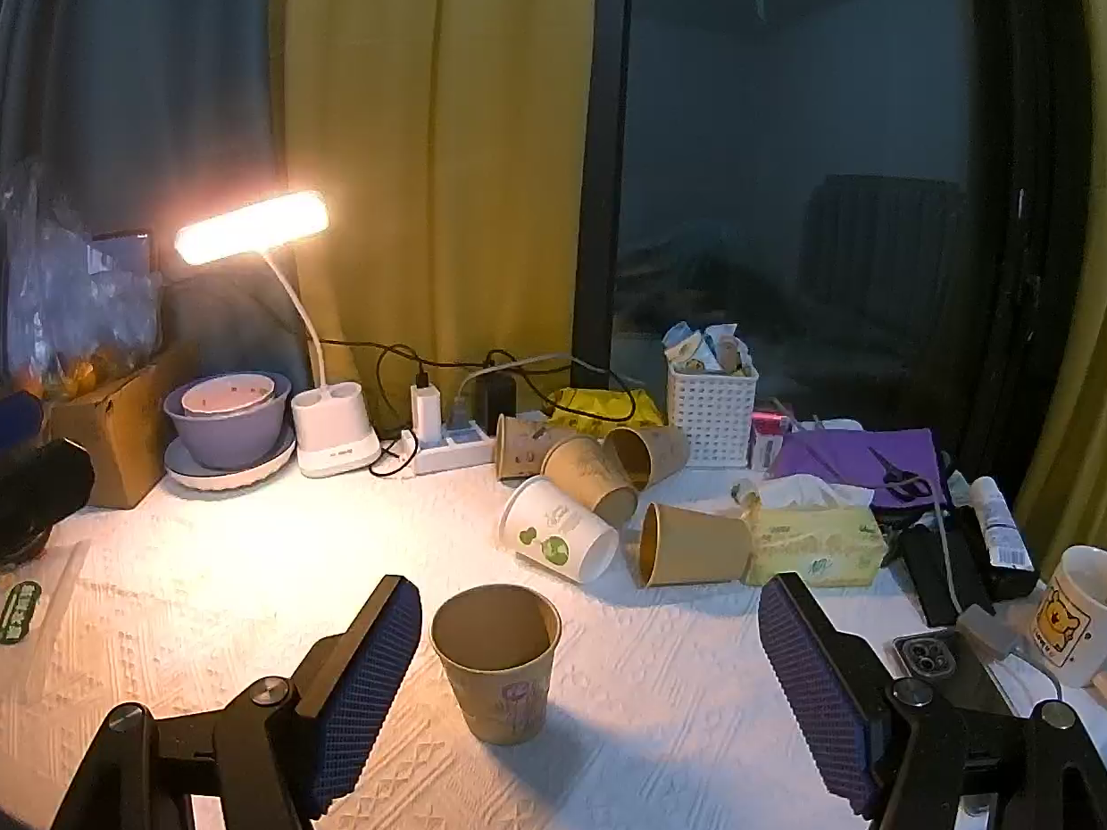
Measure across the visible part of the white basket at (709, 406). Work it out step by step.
Actual span ~ 11.1 cm
Edge pixels: (703, 467), (713, 374)
Span in pixels = sqrt((713 - 703)**2 + (467 - 374)**2) = 94 px
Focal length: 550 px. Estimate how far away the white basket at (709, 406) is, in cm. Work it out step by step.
Depth = focal length * actual span / span in pixels = 550 * 11.1 / 94 = 64.9 cm
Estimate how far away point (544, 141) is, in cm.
57.6
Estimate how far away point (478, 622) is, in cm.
30.9
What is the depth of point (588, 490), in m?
0.497
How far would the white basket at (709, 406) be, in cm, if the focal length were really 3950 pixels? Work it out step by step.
Depth = focal length * actual span / span in pixels = 3950 * 11.1 / 94 = 466.4 cm
